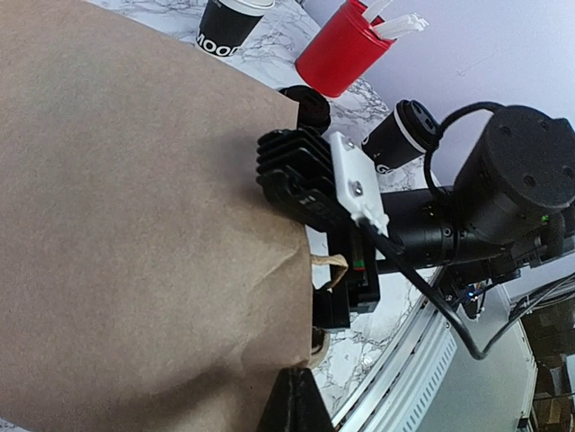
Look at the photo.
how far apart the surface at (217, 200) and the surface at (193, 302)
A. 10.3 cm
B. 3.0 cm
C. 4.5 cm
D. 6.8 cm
C. 4.5 cm
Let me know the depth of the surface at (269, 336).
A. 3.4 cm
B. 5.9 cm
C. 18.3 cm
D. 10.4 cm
D. 10.4 cm
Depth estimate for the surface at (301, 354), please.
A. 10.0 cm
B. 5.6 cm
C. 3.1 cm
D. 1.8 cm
A. 10.0 cm
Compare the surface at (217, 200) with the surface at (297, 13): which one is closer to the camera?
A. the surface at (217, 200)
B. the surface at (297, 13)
A. the surface at (217, 200)
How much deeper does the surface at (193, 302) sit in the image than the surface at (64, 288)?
2.3 cm.
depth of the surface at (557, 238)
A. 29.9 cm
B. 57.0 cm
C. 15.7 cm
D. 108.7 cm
C. 15.7 cm
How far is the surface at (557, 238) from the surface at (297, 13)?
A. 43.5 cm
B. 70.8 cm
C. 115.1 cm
B. 70.8 cm
